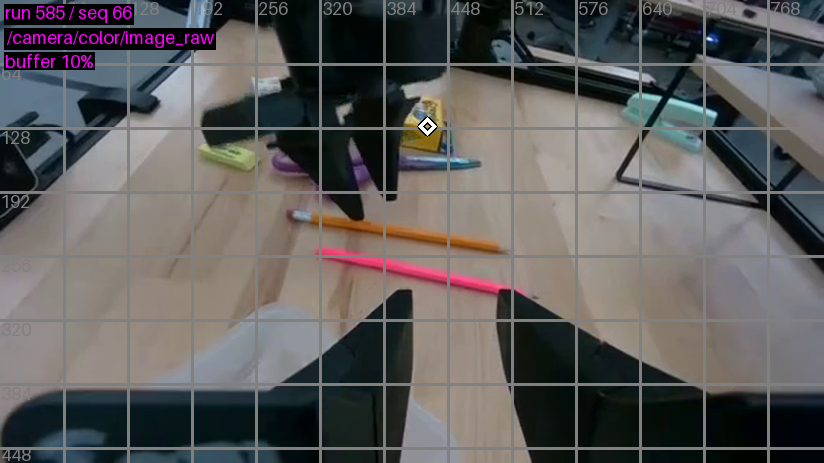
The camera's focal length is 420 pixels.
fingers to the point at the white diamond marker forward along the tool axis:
34.1 centimeters
